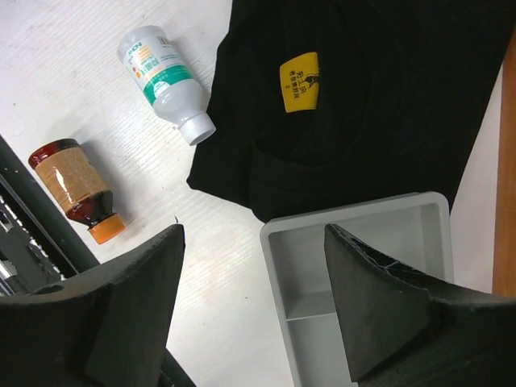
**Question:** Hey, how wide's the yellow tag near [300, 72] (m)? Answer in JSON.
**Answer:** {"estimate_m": 0.030}

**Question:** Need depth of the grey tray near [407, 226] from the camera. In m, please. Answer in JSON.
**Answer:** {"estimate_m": 0.276}

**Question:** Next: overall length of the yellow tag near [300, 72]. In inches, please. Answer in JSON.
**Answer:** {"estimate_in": 1.7}

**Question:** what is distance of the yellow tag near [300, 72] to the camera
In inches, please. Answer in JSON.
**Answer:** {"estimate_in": 9.8}

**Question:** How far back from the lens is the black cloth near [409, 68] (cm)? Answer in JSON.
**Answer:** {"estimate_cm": 25.2}

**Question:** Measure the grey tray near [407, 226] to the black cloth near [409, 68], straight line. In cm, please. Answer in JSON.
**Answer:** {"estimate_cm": 13.2}

